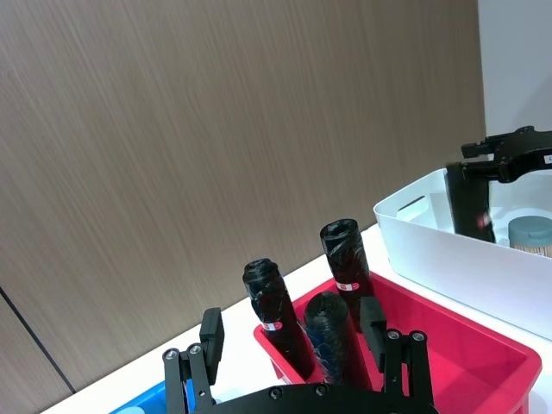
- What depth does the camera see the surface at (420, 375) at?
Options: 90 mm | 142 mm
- 142 mm
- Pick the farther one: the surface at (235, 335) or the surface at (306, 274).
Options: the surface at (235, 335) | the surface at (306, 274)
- the surface at (306, 274)
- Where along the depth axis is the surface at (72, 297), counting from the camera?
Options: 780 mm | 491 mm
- 491 mm
